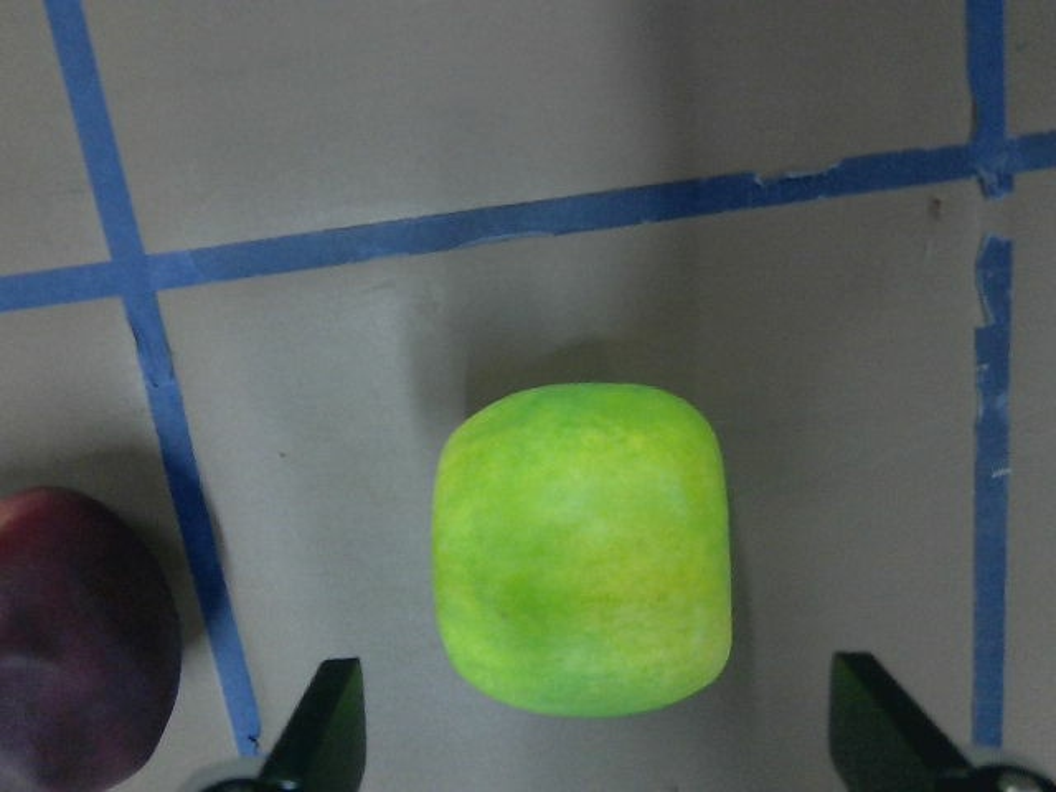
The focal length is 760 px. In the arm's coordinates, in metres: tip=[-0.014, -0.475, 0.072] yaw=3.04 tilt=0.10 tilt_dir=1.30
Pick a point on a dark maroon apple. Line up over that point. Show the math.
Dark maroon apple: at (73, 636)
Where the gripper would land: (591, 671)
Error right in the image ≈ -0.126 m
Error up in the image ≈ -0.004 m
Image right, in the arm's axes = (cos(yaw), sin(yaw)) = (cos(3.04), sin(3.04)) = (-0.995, 0.101)
Image up, in the arm's axes = (-sin(yaw), cos(yaw)) = (-0.101, -0.995)
Move = error right × image right + error up × image up = -0.126 × (-0.995, 0.101) + (-0.004) × (-0.101, -0.995) = (0.126, -0.009) m
Goal = tip + move = (-0.014, -0.475) + (0.126, -0.009) = (0.112, -0.484) m
Length of the move = √(0.126² + (-0.009)²) = 0.126 m
Lined up to begin with (within 0.02 m)? 0.126 ≥ 0.02, so no
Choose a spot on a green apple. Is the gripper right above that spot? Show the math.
Green apple: at (581, 548)
Where the gripper would land: (591, 671)
Error right in the image ≈ -0.002 m
Error up in the image ≈ 0.027 m
Image right, in the arm's axes = (cos(yaw), sin(yaw)) = (cos(3.04), sin(3.04)) = (-0.995, 0.101)
Image up, in the arm's axes = (-sin(yaw), cos(yaw)) = (-0.101, -0.995)
Move = error right × image right + error up × image up = -0.002 × (-0.995, 0.101) + 0.027 × (-0.101, -0.995) = (-0.001, -0.027) m
Goal = tip + move = (-0.014, -0.475) + (-0.001, -0.027) = (-0.015, -0.502) m
Length of the move = √((-0.001)² + (-0.027)²) = 0.027 m
Lined up (within 0.02 m)? 0.027 ≥ 0.02, so no
